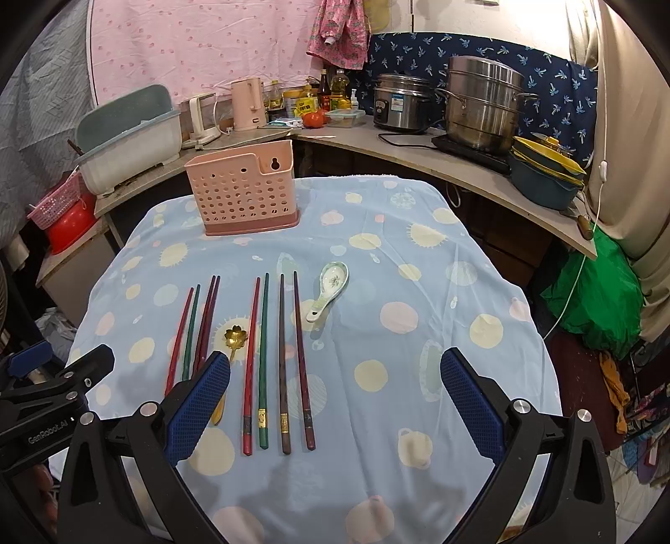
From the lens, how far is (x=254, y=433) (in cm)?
20.7

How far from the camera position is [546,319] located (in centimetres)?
60.9

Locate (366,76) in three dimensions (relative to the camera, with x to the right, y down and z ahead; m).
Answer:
(0.165, -1.164, 1.128)

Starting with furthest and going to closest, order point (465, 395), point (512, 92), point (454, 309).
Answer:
1. point (512, 92)
2. point (454, 309)
3. point (465, 395)

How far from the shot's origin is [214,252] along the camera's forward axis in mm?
404

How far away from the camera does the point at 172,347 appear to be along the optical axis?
0.909ft

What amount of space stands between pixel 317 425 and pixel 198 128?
1.064 m

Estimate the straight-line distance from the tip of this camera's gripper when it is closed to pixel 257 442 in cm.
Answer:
15.4

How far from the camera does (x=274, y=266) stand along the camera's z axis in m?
0.380

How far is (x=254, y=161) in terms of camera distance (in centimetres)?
36.2

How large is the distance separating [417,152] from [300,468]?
2.796 ft

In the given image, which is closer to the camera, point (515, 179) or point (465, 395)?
point (465, 395)

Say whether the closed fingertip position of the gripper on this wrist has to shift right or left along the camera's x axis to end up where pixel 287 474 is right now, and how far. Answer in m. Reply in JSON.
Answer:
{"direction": "left", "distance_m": 0.045}

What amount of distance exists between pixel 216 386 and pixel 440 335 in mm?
257

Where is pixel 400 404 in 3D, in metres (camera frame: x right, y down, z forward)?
(0.061, 0.120, 0.228)

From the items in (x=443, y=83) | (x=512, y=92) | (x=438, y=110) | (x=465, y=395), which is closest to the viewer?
(x=465, y=395)

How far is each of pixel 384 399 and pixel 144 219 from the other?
0.656 m

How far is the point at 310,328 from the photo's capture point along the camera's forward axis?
11.87 inches

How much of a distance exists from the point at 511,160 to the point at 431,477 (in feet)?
2.555

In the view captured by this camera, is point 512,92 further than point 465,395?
Yes

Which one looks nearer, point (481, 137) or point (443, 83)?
point (481, 137)

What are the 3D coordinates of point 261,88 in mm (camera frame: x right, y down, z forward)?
(-320, -816, 843)

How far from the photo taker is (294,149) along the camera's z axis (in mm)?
1049

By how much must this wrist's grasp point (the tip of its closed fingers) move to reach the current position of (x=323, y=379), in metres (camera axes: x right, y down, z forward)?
(-0.014, 0.064, 0.123)

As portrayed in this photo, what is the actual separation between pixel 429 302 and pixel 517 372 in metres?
0.146

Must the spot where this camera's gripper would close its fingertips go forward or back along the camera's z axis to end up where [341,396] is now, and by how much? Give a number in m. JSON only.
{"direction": "forward", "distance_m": 0.109}

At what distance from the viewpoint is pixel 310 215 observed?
19.00 inches
